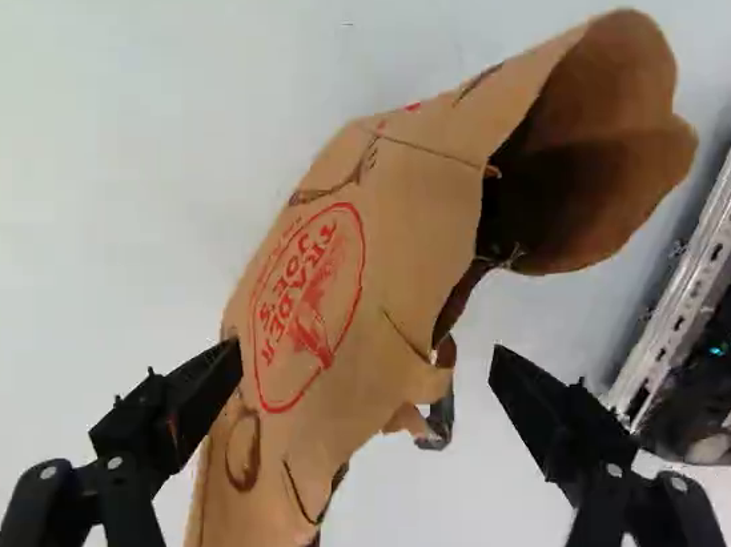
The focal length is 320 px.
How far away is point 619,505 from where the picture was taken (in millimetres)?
92

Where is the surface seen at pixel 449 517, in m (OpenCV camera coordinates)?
(0.154, 0.450, 0.576)

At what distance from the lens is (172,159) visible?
1.212 feet

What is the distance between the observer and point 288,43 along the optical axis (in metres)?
0.34

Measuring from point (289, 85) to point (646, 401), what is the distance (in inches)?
25.02

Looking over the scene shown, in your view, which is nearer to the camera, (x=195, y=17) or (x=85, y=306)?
(x=195, y=17)

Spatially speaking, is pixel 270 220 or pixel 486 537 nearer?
pixel 270 220

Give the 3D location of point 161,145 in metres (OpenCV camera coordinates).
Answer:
(-0.234, -0.146, 0.364)

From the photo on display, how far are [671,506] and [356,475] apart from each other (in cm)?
53.5

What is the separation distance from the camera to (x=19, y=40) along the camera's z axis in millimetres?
325

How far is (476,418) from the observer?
0.50 meters

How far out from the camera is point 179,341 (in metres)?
0.44

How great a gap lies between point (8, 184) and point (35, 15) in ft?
0.62

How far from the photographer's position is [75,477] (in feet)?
0.33

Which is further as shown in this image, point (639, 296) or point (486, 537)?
point (486, 537)

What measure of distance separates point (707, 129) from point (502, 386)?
46.8 cm

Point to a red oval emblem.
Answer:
(309, 305)

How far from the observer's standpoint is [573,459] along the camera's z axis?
0.370 feet
